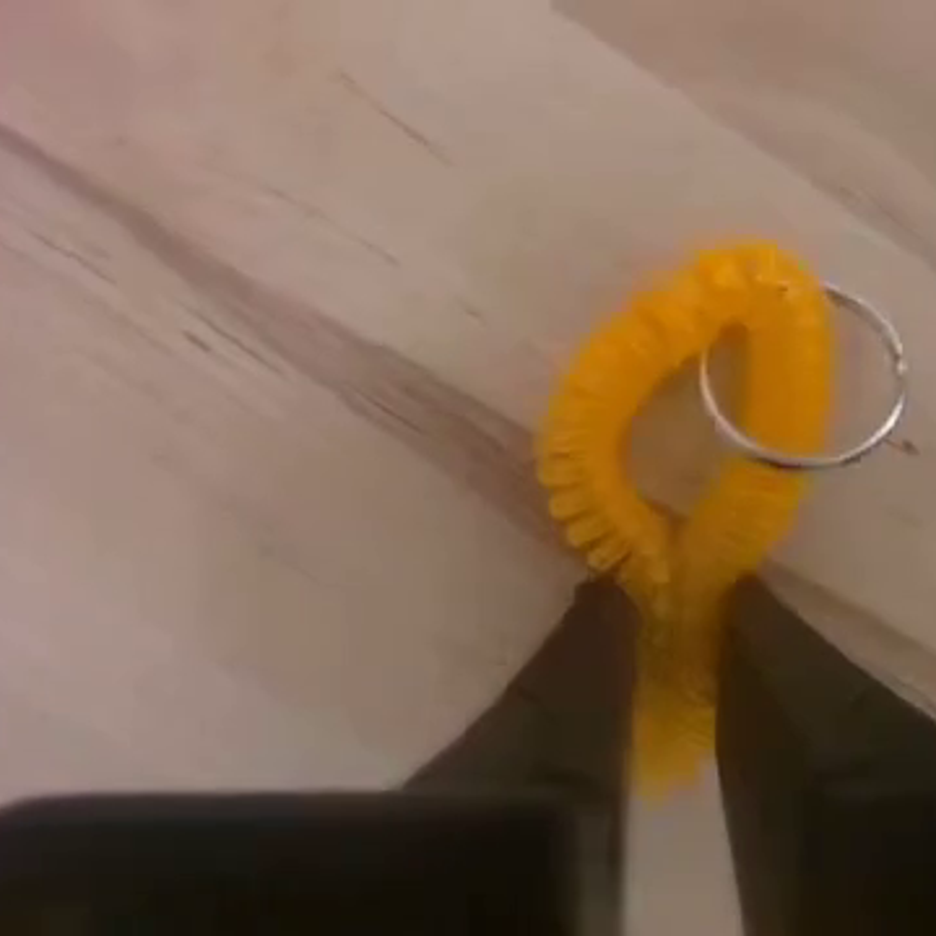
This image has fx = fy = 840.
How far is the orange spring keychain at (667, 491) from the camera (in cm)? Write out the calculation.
Actual size: about 3.2 cm
Edges: (544, 422), (768, 549)
Apparent size = sqrt((768 - 544)^2 + (549 - 422)^2) = 257 px
Distance from the camera = focal length * actual size / apparent size = 840 * 3.2 / 257 = 10.5 cm
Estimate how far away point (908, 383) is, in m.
0.106
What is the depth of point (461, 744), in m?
0.064
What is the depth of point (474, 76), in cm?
9.6
